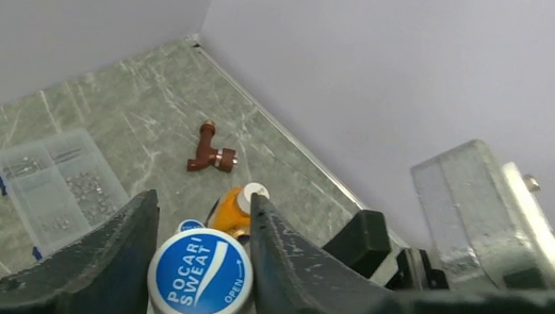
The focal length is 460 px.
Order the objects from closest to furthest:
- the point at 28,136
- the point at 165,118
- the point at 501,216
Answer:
the point at 501,216, the point at 28,136, the point at 165,118

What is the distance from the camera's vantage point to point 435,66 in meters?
0.732

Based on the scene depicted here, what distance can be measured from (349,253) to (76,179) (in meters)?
0.507

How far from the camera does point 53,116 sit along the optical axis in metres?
0.682

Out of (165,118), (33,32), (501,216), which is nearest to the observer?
(501,216)

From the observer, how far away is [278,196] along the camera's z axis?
791 mm

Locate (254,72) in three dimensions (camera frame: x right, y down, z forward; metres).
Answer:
(-0.050, -0.171, 0.933)

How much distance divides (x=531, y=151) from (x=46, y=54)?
73.0 cm

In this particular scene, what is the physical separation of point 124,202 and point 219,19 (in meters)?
0.472

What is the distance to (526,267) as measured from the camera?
0.125 metres

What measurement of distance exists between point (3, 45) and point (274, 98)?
20.02 inches

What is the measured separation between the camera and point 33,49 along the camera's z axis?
625mm

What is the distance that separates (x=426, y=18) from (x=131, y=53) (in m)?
0.505

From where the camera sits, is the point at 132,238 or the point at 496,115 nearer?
the point at 132,238

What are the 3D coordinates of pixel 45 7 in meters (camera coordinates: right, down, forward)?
(-0.317, -0.204, 0.589)

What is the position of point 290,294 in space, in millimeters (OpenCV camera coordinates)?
(2, 21, 73)

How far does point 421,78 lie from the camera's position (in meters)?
0.751

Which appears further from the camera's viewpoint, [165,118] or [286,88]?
[286,88]

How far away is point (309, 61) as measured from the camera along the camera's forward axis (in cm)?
84.9

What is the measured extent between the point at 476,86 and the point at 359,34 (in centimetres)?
19.6

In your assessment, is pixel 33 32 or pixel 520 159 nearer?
pixel 33 32

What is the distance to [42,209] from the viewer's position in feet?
1.853

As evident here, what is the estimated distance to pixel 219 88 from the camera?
2.912 feet
